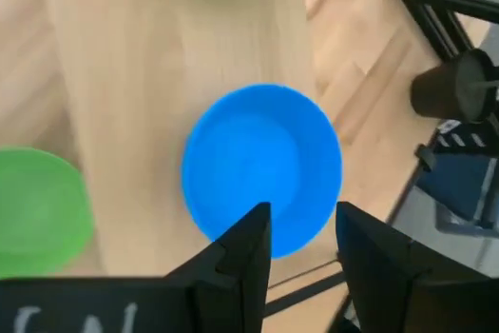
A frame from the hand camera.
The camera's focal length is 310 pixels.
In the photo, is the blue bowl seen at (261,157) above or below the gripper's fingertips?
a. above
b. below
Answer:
a.
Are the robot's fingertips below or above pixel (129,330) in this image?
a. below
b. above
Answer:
b.
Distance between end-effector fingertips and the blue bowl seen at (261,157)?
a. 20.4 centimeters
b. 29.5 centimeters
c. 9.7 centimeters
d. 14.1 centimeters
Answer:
d.
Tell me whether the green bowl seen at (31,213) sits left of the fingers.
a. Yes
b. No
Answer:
a.
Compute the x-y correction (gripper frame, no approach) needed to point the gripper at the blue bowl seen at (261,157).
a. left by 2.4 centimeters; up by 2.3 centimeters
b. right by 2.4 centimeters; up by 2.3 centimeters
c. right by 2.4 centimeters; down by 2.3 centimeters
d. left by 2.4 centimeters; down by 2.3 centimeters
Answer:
d.
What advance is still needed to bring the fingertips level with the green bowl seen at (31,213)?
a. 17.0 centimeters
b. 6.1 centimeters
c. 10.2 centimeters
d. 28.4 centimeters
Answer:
a.
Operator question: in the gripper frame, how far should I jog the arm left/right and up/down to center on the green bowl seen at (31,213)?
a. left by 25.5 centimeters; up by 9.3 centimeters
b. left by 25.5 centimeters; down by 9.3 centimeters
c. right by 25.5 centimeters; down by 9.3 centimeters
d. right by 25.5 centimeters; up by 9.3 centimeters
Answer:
b.
